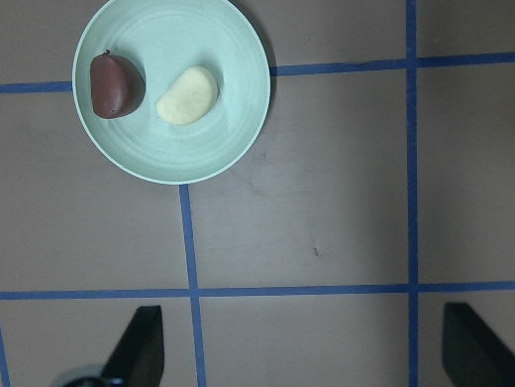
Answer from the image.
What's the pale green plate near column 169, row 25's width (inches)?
8
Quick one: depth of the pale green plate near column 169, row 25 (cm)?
47
